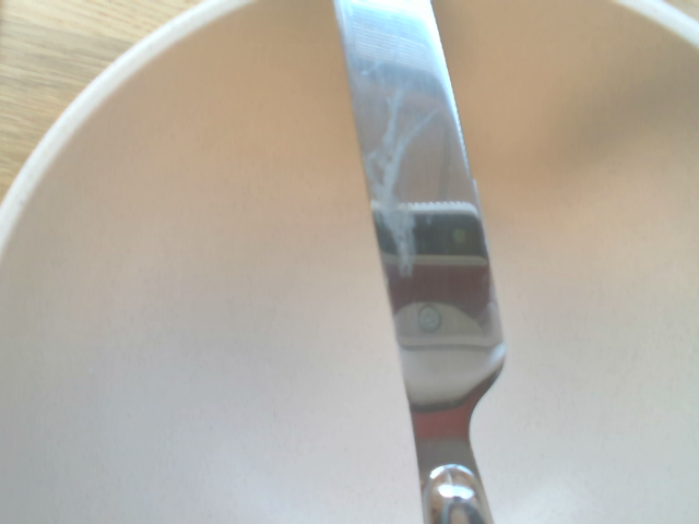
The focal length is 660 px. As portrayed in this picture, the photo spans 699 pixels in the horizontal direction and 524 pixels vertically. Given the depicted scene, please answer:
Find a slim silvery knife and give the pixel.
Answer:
[431,218]

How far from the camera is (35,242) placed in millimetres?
133

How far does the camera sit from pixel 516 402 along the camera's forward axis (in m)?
0.221

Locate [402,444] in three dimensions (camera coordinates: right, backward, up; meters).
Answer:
(0.016, -0.212, -0.061)

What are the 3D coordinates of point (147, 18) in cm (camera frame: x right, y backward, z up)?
(-6.5, -21.5, 7.6)

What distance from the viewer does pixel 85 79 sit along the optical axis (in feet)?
0.708

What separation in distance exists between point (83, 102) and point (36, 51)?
11.2 cm

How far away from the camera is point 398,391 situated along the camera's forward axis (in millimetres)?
212

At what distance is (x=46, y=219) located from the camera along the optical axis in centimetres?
13.4

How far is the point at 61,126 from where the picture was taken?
4.83 inches

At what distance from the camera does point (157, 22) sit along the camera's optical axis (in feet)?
0.703

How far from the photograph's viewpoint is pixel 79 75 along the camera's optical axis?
21.5 cm
